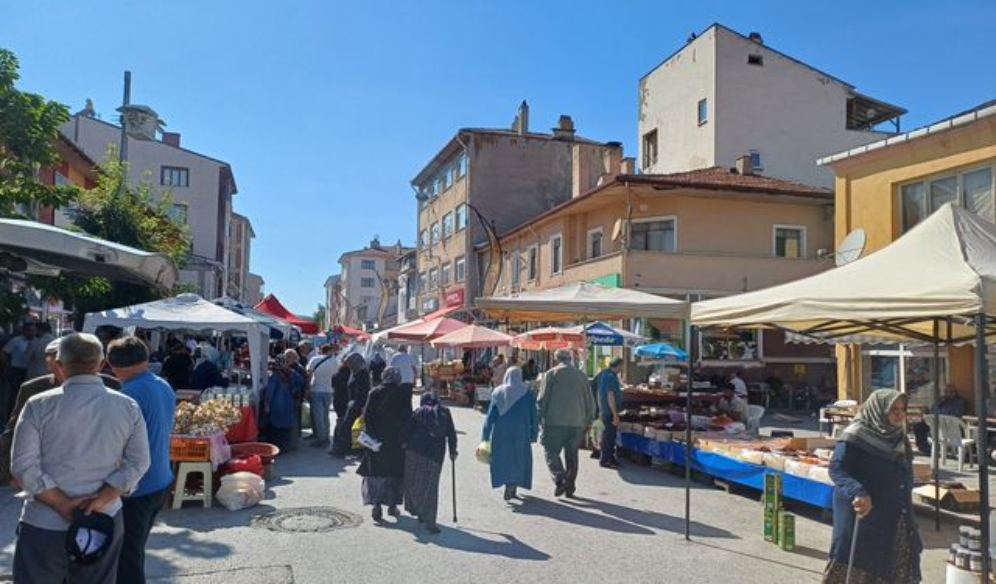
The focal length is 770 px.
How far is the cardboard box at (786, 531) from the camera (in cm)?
719.9
